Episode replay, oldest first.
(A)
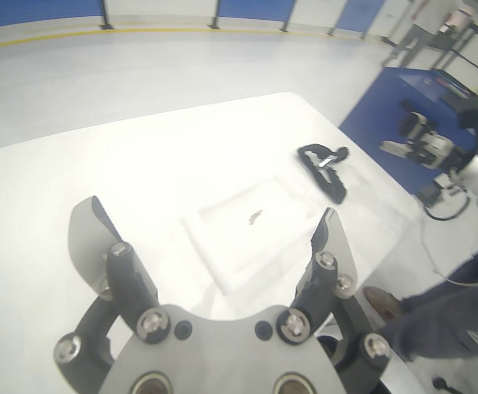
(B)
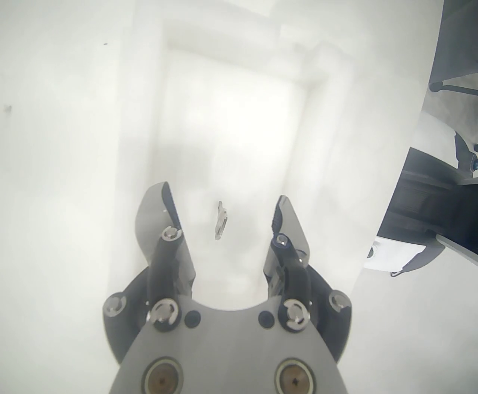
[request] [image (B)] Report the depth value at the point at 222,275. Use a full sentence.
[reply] The point at 222,275 appears at a camera distance of 0.20 m.
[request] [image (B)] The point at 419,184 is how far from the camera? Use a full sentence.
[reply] Looking through the camera, the point at 419,184 is about 0.59 m away.
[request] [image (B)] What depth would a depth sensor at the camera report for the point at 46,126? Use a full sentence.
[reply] Along the camera's viewing axis, the point at 46,126 is 0.15 m out.
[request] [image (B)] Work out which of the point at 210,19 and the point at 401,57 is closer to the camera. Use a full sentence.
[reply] Of the point at 401,57 and the point at 210,19, the one nearer the lens is the point at 210,19.
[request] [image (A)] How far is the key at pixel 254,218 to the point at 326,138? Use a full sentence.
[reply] The vector from the key at pixel 254,218 to the point at 326,138 has a length of 0.42 m.
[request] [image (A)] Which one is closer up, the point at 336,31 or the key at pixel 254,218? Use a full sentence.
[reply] Depth-wise, of the point at 336,31 and the key at pixel 254,218, the nearer is the key at pixel 254,218.
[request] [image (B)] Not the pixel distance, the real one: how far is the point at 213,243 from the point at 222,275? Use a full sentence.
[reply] The direct distance between the point at 213,243 and the point at 222,275 works out to 0.04 m.
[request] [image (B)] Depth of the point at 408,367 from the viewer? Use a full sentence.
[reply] Along the camera's viewing axis, the point at 408,367 is 1.43 m out.
